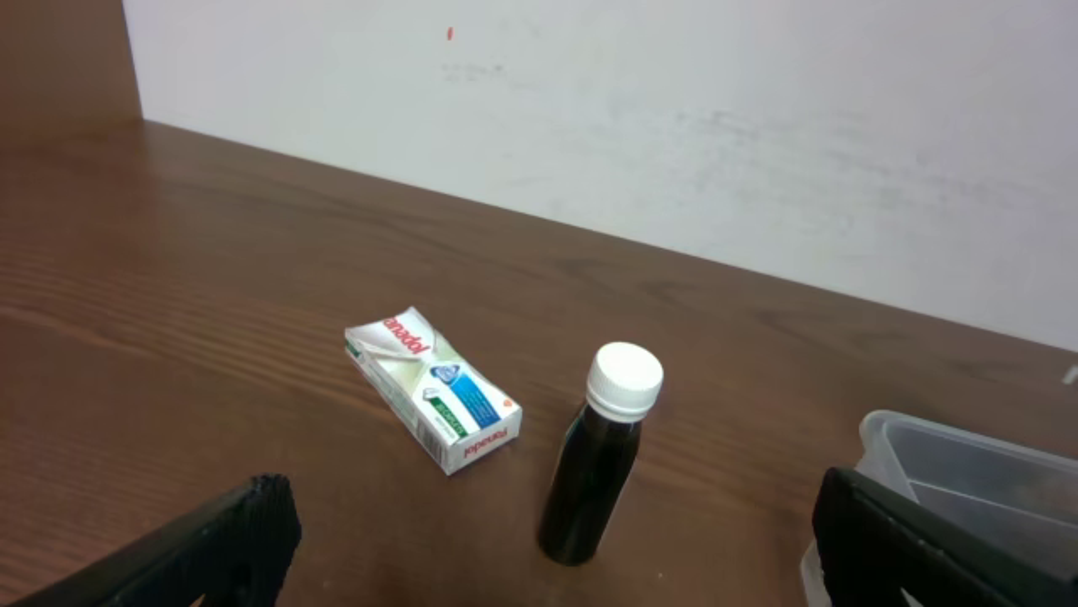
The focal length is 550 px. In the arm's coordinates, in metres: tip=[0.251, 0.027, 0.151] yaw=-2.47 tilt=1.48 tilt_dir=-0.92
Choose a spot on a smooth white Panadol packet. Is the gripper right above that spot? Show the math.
Smooth white Panadol packet: at (458, 413)
Where the gripper would land: below the image
Error right in the image ≈ -0.014 m
Error up in the image ≈ 0.157 m
Image right, in the arm's axes = (cos(yaw), sin(yaw)) = (cos(-2.47), sin(-2.47)) = (-0.783, -0.622)
Image up, in the arm's axes = (-sin(yaw), cos(yaw)) = (0.622, -0.783)
Move = error right × image right + error up × image up = -0.014 × (-0.783, -0.622) + 0.157 × (0.622, -0.783) = (0.109, -0.114) m
Goal = tip + move = (0.251, 0.027) + (0.109, -0.114) = (0.360, -0.087) m
Distance to move = √(0.109² + (-0.114)²) = 0.158 m
Lined up (within 0.02 m)? 0.158 ≥ 0.02, so no
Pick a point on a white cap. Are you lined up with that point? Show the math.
White cap: at (627, 370)
Where the gripper would land: below the image
Error right in the image ≈ 0.048 m
Error up in the image ≈ 0.112 m
Image right, in the arm's axes = (cos(yaw), sin(yaw)) = (cos(-2.47), sin(-2.47)) = (-0.783, -0.622)
Image up, in the arm's axes = (-sin(yaw), cos(yaw)) = (0.622, -0.783)
Move = error right × image right + error up × image up = 0.048 × (-0.783, -0.622) + 0.112 × (0.622, -0.783) = (0.032, -0.118) m
Goal = tip + move = (0.251, 0.027) + (0.032, -0.118) = (0.283, -0.091) m
Distance to move = √(0.032² + (-0.118)²) = 0.122 m
Lined up (within 0.02 m)? 0.122 ≥ 0.02, so no
